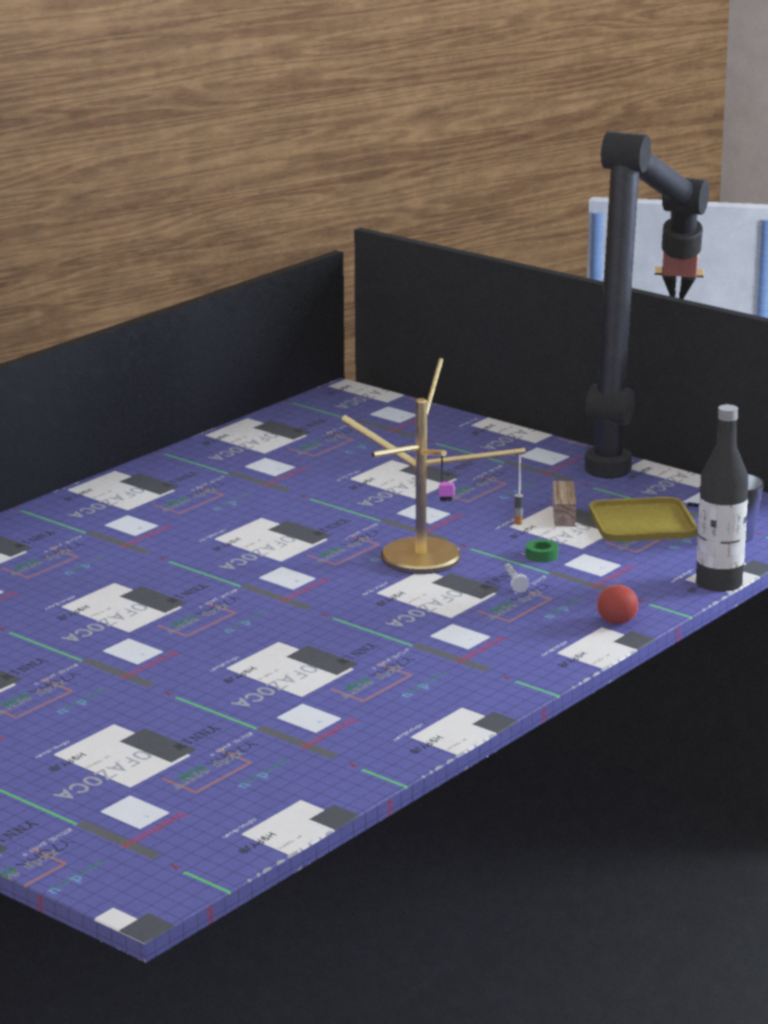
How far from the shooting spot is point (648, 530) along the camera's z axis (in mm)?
4236

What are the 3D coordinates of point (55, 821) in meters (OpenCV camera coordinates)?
(-0.438, 0.413, 3.319)

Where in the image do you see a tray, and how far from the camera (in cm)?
(642, 519), 428.1 cm

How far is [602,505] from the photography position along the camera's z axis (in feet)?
14.236

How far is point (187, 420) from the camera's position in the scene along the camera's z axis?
465.2 cm

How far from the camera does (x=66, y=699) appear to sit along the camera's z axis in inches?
143.92

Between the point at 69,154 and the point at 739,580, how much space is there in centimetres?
269.2

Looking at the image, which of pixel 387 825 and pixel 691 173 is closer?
pixel 387 825

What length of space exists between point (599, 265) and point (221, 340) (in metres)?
1.279

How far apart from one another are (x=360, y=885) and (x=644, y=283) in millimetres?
1788

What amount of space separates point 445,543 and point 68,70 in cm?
236.6

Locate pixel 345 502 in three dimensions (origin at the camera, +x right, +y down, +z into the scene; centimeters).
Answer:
(-6.8, -1.7, 436.6)

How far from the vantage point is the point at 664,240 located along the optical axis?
463.7 centimetres

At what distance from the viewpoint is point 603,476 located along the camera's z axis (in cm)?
446.4

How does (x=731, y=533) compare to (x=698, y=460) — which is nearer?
(x=731, y=533)

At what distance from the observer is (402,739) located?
3535 mm

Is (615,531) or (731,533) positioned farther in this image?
(615,531)

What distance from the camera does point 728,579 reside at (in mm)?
3998
